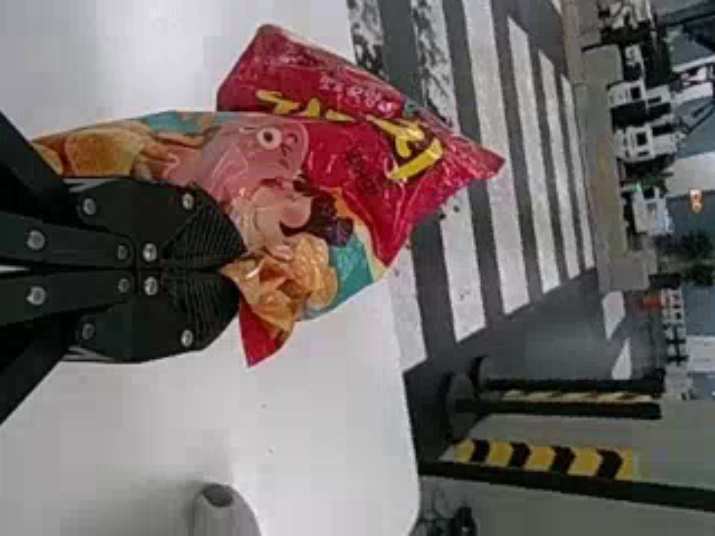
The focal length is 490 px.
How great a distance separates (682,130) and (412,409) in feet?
29.727

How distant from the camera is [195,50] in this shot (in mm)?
392

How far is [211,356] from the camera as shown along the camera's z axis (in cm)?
37.5

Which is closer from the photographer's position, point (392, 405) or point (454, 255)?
point (392, 405)

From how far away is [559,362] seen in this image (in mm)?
3993

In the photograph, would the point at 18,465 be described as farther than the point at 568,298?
No

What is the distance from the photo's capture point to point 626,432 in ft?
6.916

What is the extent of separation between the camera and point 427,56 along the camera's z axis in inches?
97.16

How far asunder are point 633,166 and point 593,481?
8.983 meters

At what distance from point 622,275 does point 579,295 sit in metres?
1.441

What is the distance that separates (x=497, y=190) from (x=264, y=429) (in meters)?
2.974

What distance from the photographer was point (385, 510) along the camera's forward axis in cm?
53.0

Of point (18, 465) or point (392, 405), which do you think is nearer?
point (18, 465)

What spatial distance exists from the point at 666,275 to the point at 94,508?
14.262m

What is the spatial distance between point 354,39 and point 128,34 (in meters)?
1.769

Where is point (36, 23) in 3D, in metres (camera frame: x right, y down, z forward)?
(-0.190, -0.146, 0.304)

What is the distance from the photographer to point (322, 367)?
0.473 metres

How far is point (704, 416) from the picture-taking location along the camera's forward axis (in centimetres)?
213.4

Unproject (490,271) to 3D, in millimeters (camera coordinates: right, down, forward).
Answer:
(811, 20, 2895)

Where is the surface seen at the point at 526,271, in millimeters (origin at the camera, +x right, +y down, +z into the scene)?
(1234, 24, 3450)

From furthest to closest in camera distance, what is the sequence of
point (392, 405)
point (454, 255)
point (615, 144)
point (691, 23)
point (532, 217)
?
point (615, 144)
point (691, 23)
point (532, 217)
point (454, 255)
point (392, 405)

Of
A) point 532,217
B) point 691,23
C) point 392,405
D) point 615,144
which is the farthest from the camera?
point 615,144

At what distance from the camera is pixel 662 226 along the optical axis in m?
8.101
